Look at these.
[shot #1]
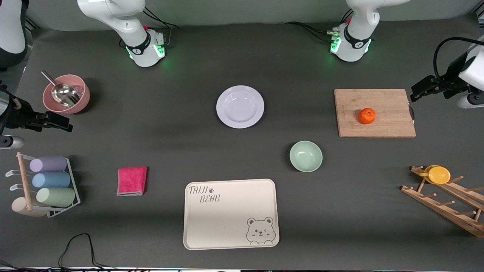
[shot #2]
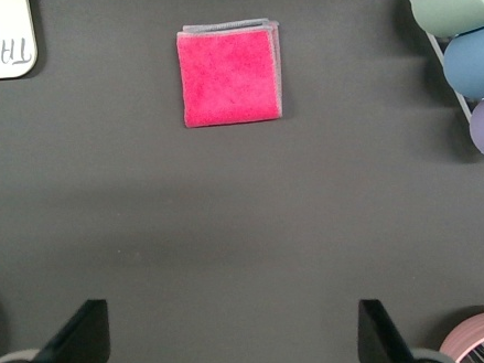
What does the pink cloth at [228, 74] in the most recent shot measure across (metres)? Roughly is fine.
0.12 meters

